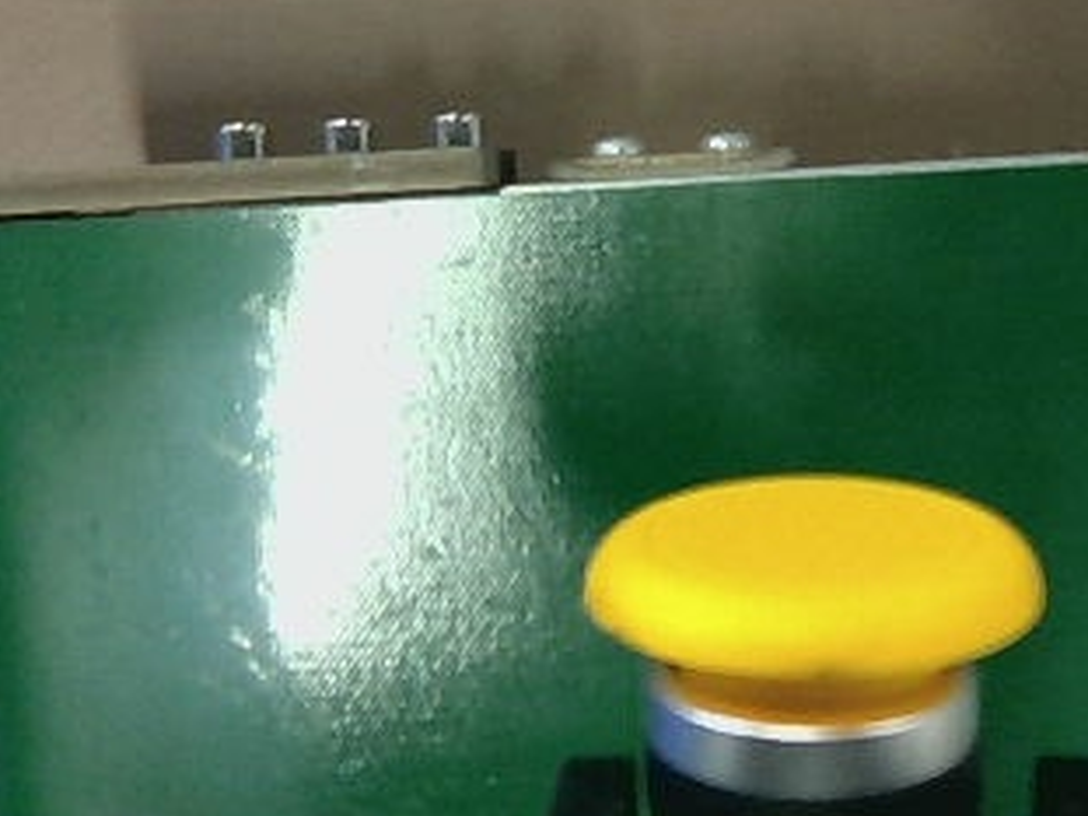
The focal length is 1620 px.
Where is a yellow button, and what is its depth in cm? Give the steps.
Position in the image: (799, 593)
Edge pixels: (585, 598), (1040, 598)
Span in pixels = 1040 − 585 = 455 px
Real span ≈ 3.9 cm
Depth = focal length × real span / span in pixels = 1620 × 3.9 / 455 = 13.9 cm
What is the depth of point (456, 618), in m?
0.216
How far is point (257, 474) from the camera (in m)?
0.214
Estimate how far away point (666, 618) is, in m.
0.135
